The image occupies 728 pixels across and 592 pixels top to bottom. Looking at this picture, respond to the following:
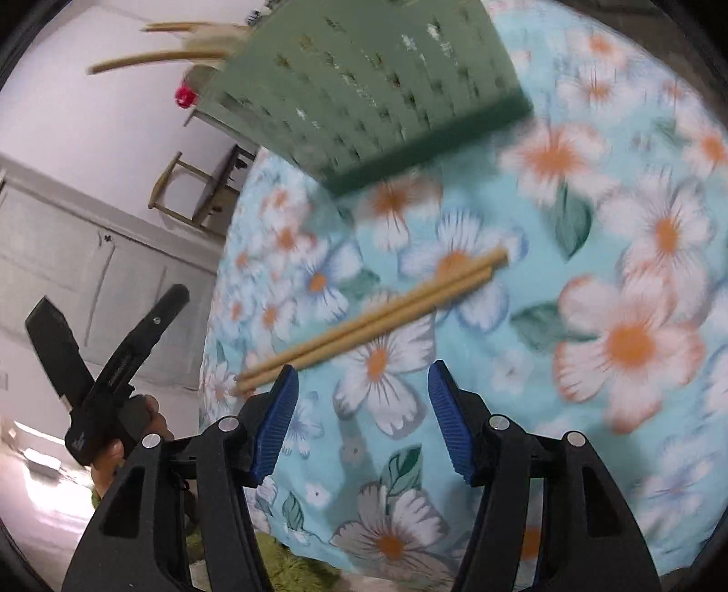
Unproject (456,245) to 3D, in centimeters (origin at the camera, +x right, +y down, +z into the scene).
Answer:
(4.9, -2.8, 13.5)

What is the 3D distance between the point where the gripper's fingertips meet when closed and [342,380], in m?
0.031

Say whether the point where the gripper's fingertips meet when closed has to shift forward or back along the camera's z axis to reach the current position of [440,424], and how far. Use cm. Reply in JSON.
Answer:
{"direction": "back", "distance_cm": 3.4}

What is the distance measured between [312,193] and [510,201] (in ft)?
0.575

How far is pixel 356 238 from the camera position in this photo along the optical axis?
0.184m

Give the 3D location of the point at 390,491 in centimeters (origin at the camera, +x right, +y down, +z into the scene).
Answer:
(1.5, 9.4, 11.5)

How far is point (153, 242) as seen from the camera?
135.3 cm

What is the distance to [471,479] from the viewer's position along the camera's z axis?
0.063 m

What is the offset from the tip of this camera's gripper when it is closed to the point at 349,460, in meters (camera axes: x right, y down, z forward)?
(-0.007, 0.051, 0.007)

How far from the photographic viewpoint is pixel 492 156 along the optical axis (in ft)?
0.440

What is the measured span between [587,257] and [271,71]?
7.16 inches

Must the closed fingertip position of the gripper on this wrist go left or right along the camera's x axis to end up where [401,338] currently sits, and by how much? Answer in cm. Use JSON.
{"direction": "right", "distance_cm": 2.0}

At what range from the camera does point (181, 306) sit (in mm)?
186

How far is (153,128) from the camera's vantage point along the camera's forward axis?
44.87 inches

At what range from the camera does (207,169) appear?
144.4cm

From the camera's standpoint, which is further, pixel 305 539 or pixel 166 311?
pixel 166 311

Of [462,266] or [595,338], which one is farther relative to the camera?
[462,266]

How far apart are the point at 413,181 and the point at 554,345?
0.423 ft

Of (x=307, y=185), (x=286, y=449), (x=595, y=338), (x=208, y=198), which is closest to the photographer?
(x=595, y=338)

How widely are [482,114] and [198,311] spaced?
1892mm

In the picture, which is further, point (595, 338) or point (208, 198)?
point (208, 198)

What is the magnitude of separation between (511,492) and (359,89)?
186 millimetres

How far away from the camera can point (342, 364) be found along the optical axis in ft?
0.528

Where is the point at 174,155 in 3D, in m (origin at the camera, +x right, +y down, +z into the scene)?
(-1.146, -0.898, 1.266)

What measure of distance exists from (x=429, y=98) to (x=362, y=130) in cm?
4.8

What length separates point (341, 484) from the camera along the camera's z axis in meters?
0.134

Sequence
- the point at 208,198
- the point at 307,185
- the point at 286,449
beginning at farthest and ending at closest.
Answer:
the point at 208,198 → the point at 307,185 → the point at 286,449
